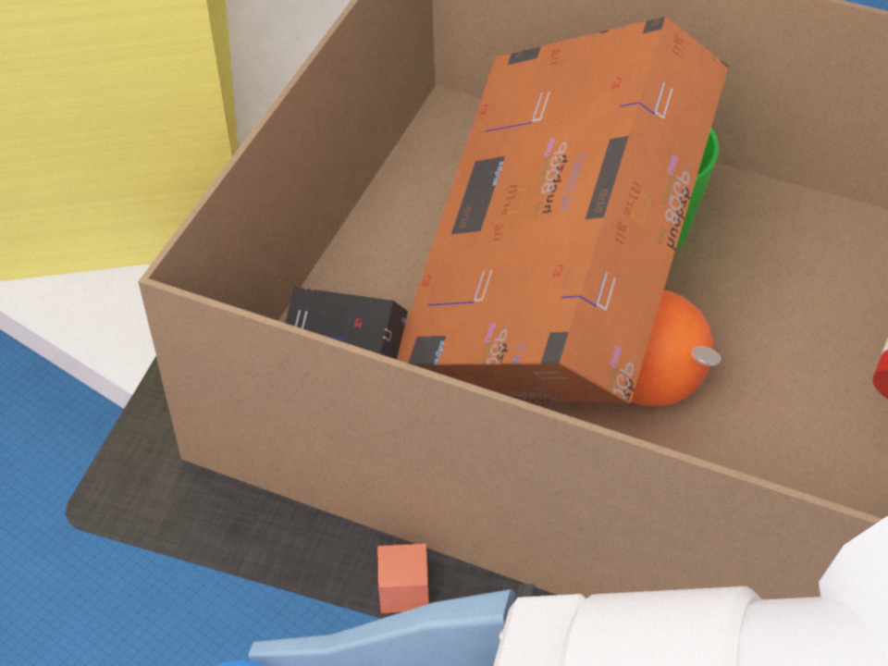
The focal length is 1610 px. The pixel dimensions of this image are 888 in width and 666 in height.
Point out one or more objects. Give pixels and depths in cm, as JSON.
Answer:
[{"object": "coin", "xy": [706, 355], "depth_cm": 100.4}, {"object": "box", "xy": [567, 215], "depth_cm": 95.9}]

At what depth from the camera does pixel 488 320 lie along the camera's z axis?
975 mm

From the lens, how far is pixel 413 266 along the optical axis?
3.762ft

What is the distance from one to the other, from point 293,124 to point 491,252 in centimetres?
15.8

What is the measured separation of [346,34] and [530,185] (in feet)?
0.586

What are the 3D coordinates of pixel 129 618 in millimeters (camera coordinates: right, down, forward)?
(-384, 348, 1964)

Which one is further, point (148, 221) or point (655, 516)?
point (148, 221)

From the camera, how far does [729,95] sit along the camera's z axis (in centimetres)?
115.9

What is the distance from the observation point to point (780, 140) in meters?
1.169

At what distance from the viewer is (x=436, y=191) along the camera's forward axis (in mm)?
1197

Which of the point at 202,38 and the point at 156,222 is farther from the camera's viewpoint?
the point at 156,222

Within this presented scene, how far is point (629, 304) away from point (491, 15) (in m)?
0.343

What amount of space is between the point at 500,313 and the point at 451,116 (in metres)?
0.323

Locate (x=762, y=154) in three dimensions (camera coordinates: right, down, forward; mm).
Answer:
(235, -131, 1186)

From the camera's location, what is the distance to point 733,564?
2.862 ft

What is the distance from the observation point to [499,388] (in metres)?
1.003

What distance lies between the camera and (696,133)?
3.227ft
